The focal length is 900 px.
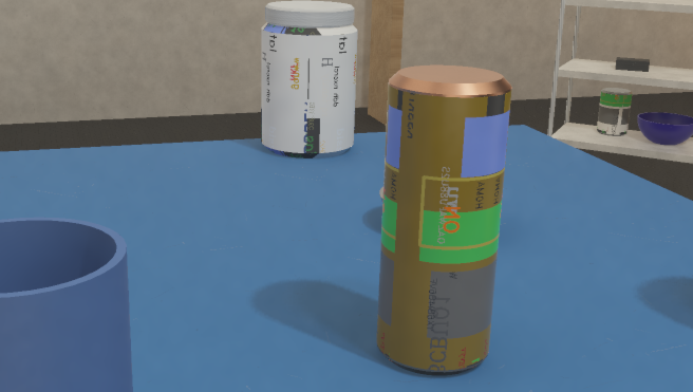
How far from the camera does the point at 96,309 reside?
0.843 feet

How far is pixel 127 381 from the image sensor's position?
280mm

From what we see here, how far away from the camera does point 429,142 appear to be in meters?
0.374

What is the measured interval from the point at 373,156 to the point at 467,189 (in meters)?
0.390

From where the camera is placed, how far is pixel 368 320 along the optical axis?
1.515 feet

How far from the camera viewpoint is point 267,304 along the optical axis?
0.476 meters

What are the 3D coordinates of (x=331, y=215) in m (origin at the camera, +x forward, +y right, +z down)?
(0.618, -0.011, 0.013)

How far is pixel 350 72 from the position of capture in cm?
74.8

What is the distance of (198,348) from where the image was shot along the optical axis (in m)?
0.426

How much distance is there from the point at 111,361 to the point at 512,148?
59.2 cm

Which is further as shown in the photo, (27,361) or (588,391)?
(588,391)

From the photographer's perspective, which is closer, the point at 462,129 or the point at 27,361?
the point at 27,361

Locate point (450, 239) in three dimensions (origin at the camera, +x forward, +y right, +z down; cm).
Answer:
(38.5, 4.4, 1.8)

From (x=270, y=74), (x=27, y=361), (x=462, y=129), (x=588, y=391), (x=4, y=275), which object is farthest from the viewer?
(x=270, y=74)

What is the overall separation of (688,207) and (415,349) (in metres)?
0.342

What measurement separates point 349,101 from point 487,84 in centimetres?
38.9

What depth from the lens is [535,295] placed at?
1.640 feet
